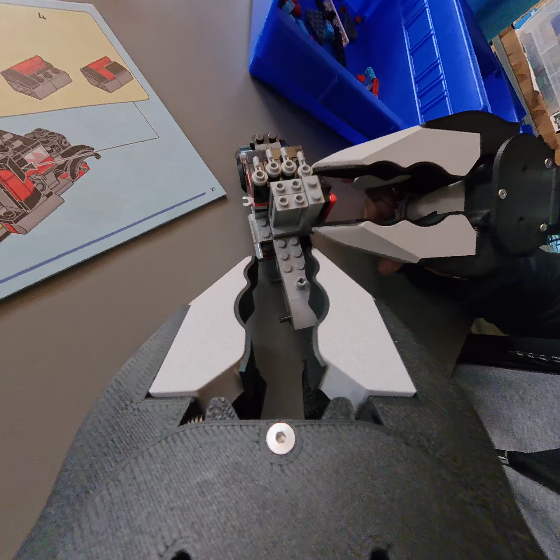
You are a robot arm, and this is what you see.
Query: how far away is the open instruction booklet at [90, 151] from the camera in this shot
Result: The open instruction booklet at [90, 151] sits about 11.9 centimetres away.
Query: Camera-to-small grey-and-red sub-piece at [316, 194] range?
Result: About 11.6 centimetres.
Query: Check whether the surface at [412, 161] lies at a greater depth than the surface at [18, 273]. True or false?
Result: True
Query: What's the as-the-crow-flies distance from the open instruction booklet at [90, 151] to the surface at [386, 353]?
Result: approx 16.3 centimetres
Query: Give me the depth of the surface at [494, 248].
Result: Roughly 14.8 centimetres.
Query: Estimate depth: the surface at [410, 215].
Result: The surface at [410, 215] sits about 17.7 centimetres away.
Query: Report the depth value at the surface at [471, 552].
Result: Roughly 3.7 centimetres.
